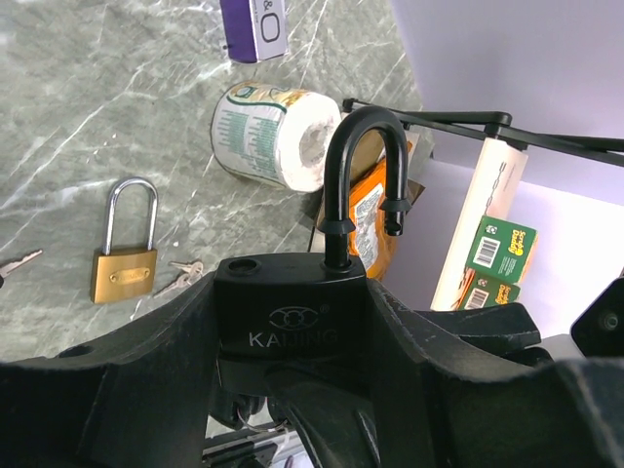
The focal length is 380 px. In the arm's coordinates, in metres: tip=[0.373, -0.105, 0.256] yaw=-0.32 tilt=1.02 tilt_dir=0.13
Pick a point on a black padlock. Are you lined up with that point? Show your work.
Black padlock: at (290, 292)
Spot straight below the gripper: (28, 166)
Error right in the picture ≈ -0.018 m, ignoring height (the point only appears right of the landing spot because of the viewpoint)
Error up in the picture ≈ 0.011 m, ignoring height (the point only appears below the landing spot because of the viewpoint)
Picture right, in the arm's axes = (cos(yaw), sin(yaw)) = (cos(-0.32), sin(-0.32)) = (0.949, -0.315)
Picture up, in the arm's axes = (-sin(yaw), cos(yaw)) = (0.315, 0.949)
Move = error right · picture right + error up · picture up = -0.018 · (0.949, -0.315) + 0.011 · (0.315, 0.949) = (-0.014, 0.016) m
Goal = tip + move = (0.373, -0.105) + (-0.014, 0.016) = (0.359, -0.089) m
Distance to move = √((-0.014)² + 0.016²) = 0.021 m
Lined up (within 0.02 m)? 0.021 ≥ 0.02, so no
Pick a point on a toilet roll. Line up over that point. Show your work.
Toilet roll: at (273, 136)
Spot straight below the gripper: (28, 166)
Error right in the picture ≈ 0.164 m
Error up in the picture ≈ 0.001 m
Picture right, in the arm's axes = (cos(yaw), sin(yaw)) = (cos(-0.32), sin(-0.32)) = (0.949, -0.315)
Picture up, in the arm's axes = (-sin(yaw), cos(yaw)) = (0.315, 0.949)
Move = error right · picture right + error up · picture up = 0.164 · (0.949, -0.315) + 0.001 · (0.315, 0.949) = (0.156, -0.051) m
Goal = tip + move = (0.373, -0.105) + (0.156, -0.051) = (0.529, -0.156) m
Distance to move = √(0.156² + (-0.051)²) = 0.164 m
Already lined up (within 0.02 m)? 0.164 ≥ 0.02, so no
